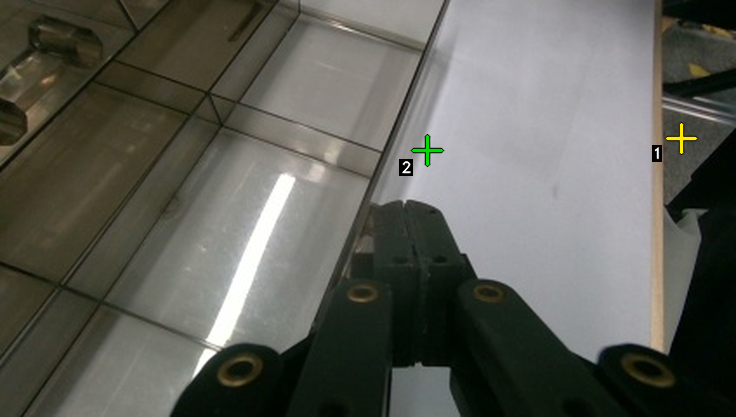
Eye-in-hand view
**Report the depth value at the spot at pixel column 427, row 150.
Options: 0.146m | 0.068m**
0.146m

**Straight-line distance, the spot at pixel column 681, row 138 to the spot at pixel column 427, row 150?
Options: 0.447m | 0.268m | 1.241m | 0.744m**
1.241m

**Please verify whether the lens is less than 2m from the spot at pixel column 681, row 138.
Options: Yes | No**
Yes

